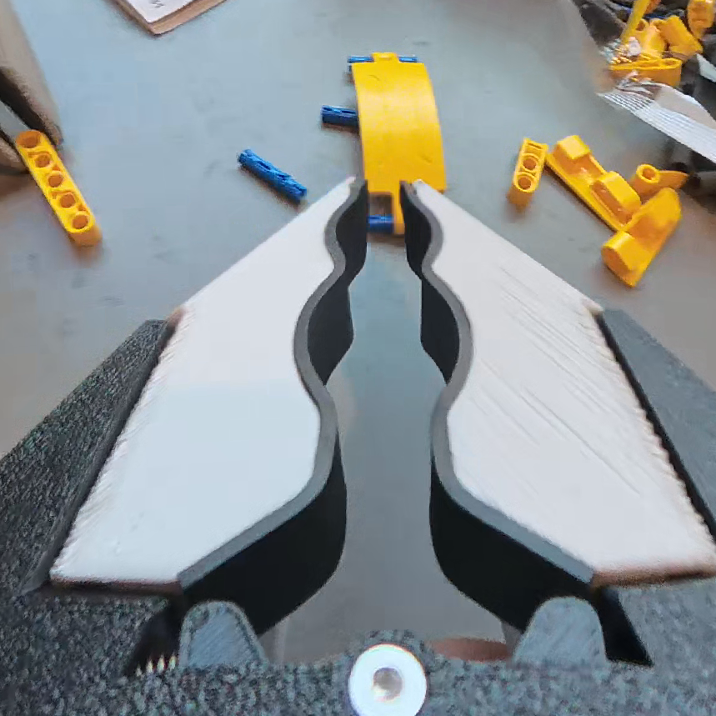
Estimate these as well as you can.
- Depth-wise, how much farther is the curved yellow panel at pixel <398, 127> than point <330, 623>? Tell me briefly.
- Just about 3.3 cm.
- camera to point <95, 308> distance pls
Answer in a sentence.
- Point <95, 308> sits about 18.3 cm away.
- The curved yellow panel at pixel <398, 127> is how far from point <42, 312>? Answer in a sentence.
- The distance is about 11.2 cm.
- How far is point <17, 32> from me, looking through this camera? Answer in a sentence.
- I'd estimate 18.2 cm.
